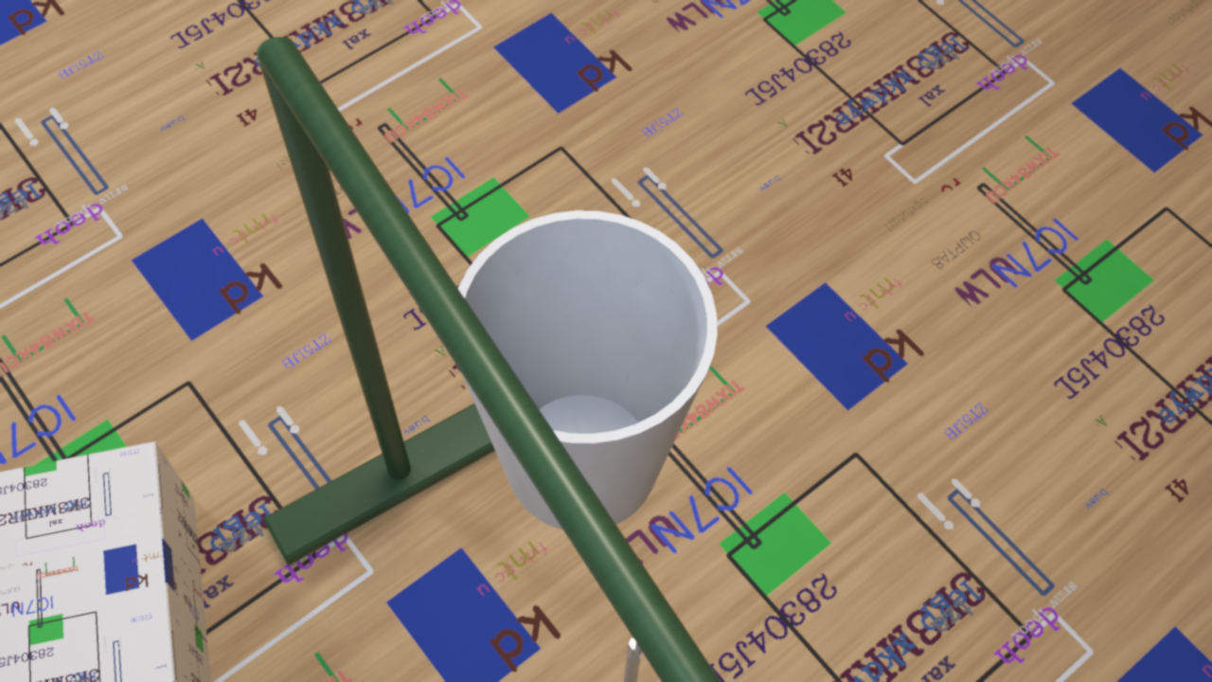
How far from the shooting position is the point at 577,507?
0.370 meters

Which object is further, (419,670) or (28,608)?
(419,670)

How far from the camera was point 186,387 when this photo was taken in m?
0.806

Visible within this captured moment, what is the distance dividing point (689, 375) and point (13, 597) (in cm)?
40.5

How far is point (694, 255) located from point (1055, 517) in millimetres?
272

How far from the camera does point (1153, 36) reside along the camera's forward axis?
0.955 m

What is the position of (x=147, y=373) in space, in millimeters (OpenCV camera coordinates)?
(-279, 20, 810)

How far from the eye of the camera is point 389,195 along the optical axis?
42.0cm

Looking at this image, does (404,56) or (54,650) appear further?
(404,56)

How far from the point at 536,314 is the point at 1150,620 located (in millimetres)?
463

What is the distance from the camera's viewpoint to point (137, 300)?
83.4 centimetres

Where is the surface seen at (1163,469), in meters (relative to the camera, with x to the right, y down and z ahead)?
(0.332, 0.076, 0.794)

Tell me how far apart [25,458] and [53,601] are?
0.153m

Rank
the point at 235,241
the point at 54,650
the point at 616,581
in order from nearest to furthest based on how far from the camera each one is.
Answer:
1. the point at 616,581
2. the point at 54,650
3. the point at 235,241

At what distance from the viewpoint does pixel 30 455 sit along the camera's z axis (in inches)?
30.83

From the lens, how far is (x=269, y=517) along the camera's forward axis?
2.477 feet

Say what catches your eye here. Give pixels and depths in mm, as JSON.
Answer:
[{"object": "cup", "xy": [597, 345], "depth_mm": 494}]

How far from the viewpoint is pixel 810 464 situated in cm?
79.0
